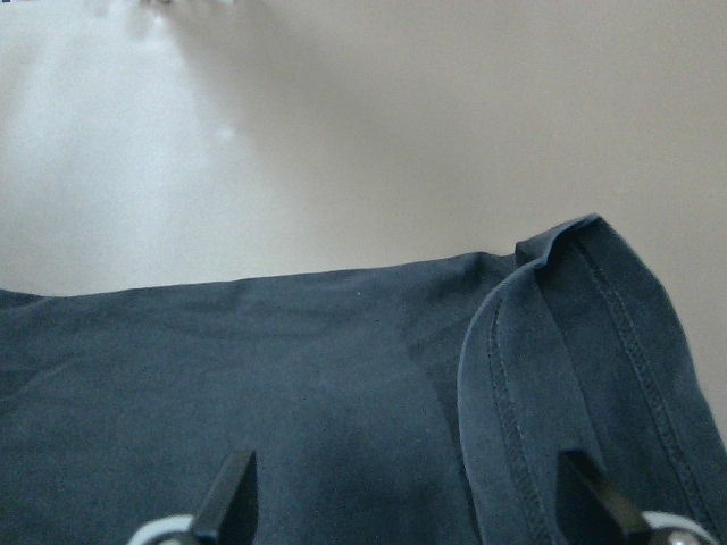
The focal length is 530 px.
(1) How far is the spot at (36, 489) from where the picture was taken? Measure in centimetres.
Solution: Roughly 19.7 centimetres from the viewpoint.
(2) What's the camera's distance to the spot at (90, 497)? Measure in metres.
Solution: Looks like 0.194 metres.
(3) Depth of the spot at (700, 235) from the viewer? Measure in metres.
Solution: Around 0.252 metres.
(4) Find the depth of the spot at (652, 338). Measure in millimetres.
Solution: Close to 212 millimetres.
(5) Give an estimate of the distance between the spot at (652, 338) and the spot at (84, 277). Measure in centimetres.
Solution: Somewhere around 26.2 centimetres.
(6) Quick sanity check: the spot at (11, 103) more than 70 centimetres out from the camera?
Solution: no
